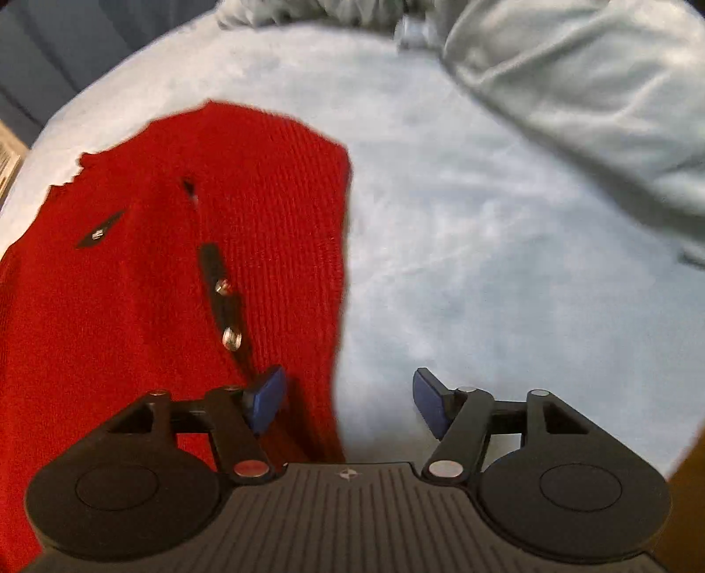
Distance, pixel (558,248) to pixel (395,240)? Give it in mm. 112 mm.
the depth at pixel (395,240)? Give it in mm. 209 mm.
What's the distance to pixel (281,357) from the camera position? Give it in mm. 180 mm.
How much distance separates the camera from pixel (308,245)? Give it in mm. 211 mm.
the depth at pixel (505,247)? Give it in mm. 193 mm.
